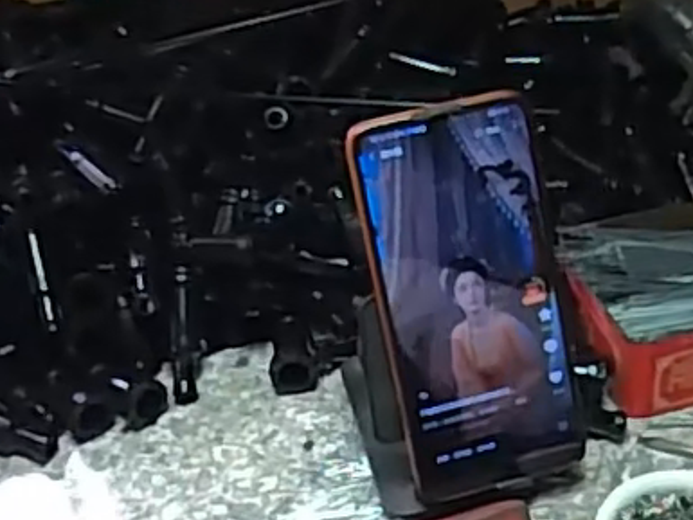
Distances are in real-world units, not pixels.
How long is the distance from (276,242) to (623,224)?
0.625ft

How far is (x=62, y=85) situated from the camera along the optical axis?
61.3 cm

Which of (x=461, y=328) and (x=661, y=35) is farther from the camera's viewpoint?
(x=661, y=35)

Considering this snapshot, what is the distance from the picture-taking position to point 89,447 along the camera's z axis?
0.524 metres

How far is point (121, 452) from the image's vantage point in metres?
0.518

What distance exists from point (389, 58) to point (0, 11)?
25.2 centimetres

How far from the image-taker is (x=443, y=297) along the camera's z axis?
42.4 cm

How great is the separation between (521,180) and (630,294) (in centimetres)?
12.5

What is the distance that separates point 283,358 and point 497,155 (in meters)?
0.174

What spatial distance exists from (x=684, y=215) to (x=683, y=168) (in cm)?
6.2

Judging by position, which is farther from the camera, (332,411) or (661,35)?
(661,35)

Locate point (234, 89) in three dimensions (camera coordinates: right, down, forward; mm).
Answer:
(-66, -101, 611)

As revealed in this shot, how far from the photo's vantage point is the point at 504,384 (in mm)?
436

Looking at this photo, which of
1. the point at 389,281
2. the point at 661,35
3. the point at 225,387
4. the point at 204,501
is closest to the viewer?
the point at 389,281

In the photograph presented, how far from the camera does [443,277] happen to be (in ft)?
1.387

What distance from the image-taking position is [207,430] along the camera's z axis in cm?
52.2

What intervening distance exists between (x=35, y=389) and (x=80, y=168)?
12.3cm

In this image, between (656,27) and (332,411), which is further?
(656,27)

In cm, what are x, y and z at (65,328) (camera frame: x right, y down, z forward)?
(-14.6, 3.6, 53.6)

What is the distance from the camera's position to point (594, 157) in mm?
625

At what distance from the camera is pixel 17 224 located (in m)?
0.556

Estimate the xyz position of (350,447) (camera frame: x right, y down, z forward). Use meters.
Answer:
(0.002, 0.092, 0.499)

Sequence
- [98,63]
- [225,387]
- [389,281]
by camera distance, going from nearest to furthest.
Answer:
[389,281] → [225,387] → [98,63]
